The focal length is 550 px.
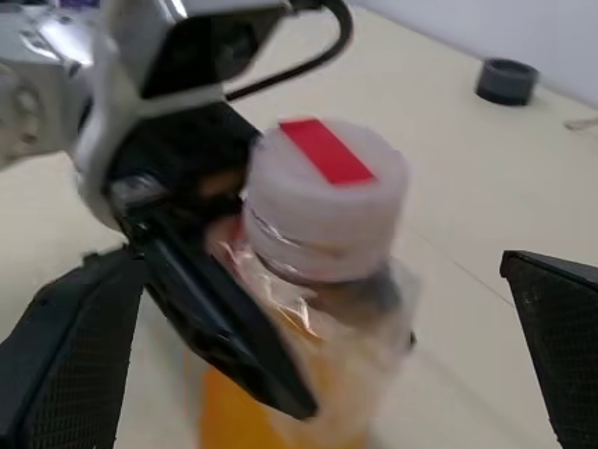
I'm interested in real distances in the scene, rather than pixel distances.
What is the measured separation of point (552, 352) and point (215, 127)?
0.446ft

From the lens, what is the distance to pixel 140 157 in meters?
0.182

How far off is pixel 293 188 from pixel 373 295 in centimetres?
3.8

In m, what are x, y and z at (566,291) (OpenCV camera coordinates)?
(0.041, 0.010, 0.086)

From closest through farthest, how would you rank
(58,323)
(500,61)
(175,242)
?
(58,323)
(175,242)
(500,61)

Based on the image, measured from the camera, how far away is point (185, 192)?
177 millimetres

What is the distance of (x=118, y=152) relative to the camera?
189 mm

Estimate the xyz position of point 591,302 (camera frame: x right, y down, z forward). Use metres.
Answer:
(0.041, 0.011, 0.080)

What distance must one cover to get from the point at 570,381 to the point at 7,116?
0.735 ft

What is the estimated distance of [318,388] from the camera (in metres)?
0.143

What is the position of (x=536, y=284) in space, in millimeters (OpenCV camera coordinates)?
(40, 10, 95)

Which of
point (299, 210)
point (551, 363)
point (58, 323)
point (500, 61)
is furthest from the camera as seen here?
point (500, 61)

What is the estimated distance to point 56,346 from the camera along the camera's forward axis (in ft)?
0.215

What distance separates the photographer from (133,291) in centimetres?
9.3

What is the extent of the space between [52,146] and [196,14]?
0.131 meters

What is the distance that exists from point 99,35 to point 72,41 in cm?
6.8

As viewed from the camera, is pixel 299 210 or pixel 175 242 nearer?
pixel 299 210

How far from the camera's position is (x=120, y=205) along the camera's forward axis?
178 mm

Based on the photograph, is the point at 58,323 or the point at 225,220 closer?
the point at 58,323

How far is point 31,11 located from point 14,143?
0.060 m

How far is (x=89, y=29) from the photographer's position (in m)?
0.232

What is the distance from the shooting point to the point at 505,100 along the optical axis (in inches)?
25.67

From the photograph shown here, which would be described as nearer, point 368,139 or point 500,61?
point 368,139
